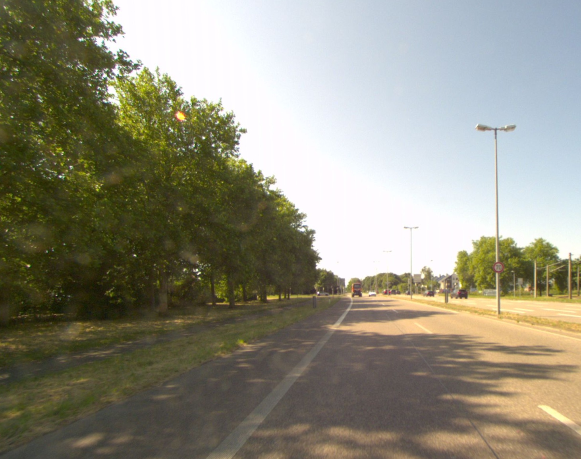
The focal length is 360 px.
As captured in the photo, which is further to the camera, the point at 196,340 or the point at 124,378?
the point at 196,340

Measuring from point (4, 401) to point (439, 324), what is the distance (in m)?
14.0

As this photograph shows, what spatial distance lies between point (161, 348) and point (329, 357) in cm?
701

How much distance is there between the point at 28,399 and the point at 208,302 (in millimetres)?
49366

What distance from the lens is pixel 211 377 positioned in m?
7.47

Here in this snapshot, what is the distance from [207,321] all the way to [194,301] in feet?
98.8

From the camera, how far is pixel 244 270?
26.5m

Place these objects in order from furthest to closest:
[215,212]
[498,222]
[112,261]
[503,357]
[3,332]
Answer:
[112,261]
[215,212]
[3,332]
[498,222]
[503,357]

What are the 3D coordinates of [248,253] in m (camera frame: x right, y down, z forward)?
(-2.57, 1.73, 26.16)

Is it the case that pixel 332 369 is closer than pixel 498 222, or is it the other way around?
pixel 332 369

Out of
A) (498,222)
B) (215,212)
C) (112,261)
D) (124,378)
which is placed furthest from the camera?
(112,261)

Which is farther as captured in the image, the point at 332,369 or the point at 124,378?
the point at 124,378

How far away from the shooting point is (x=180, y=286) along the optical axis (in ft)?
192

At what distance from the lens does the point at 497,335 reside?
1054 cm

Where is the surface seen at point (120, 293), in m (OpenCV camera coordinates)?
(-11.87, 4.88, 29.41)

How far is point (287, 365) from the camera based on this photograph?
8.07 meters

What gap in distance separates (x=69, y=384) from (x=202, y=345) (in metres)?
4.96

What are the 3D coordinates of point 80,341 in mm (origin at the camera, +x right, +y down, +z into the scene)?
(-8280, 4725, 16574)

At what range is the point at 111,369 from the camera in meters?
9.82

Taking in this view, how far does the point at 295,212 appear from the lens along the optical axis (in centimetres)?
5377

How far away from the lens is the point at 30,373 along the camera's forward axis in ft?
35.3

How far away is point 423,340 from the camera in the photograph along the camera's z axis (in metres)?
10.5

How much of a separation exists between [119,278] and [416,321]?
21930mm
